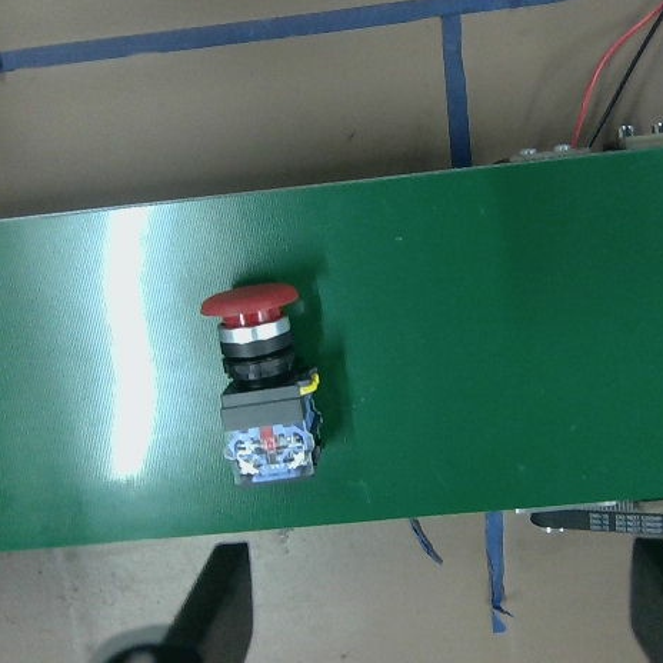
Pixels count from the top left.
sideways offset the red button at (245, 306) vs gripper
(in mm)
I'd say 67 mm to the left.

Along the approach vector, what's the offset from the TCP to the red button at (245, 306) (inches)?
Around 4.0 in to go.

